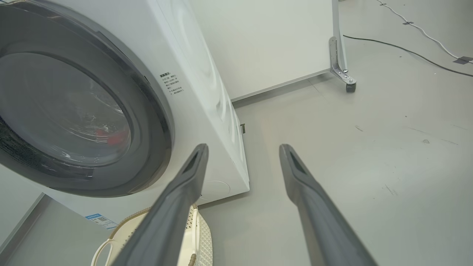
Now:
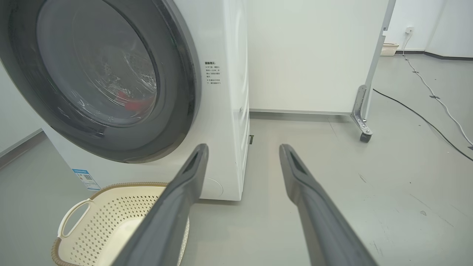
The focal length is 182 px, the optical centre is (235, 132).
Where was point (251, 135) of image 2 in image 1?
[242, 124]
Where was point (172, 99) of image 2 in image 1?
[144, 122]
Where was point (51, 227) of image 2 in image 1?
out of view
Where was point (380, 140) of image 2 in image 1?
[365, 85]
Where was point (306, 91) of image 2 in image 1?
[280, 63]
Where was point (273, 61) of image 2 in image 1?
[237, 45]
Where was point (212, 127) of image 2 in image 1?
[194, 133]
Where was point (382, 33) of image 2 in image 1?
out of view
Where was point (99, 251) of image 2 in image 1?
out of view
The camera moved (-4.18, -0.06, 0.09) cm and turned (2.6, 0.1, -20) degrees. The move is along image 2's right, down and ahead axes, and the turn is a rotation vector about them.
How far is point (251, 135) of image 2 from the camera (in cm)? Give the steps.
In image 1: (242, 124)
Lens distortion: small
Corrected for the turn = (242, 124) rotated by (-2.6, -0.1, 20) degrees = (243, 135)
Disparity in x = 243 − 251 = -8 px, too small to triangulate
Estimated depth ≈ 92.2 cm
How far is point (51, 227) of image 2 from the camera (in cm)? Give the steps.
In image 1: out of view, so can't triangulate
Estimated depth ≈ 55.2 cm
